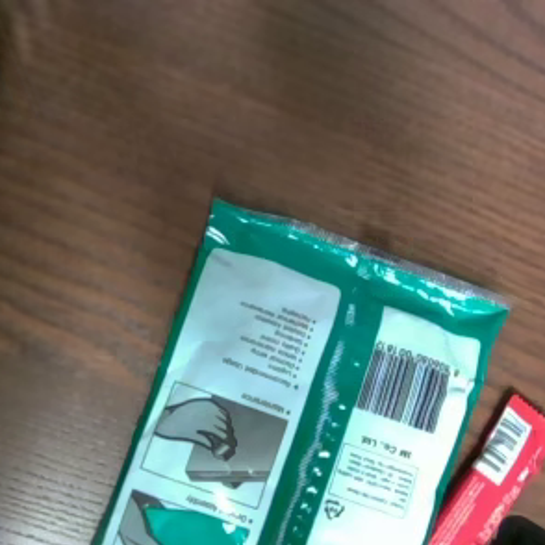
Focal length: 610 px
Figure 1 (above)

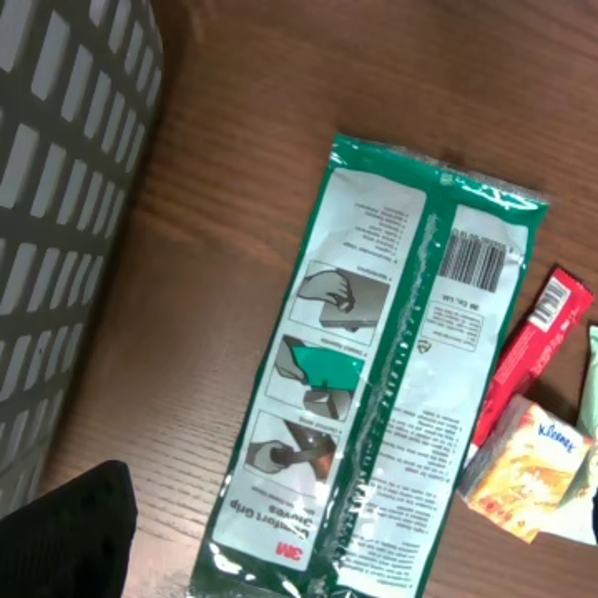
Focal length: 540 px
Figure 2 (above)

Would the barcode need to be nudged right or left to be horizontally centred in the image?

Left.

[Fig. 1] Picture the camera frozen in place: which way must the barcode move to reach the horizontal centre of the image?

Left.

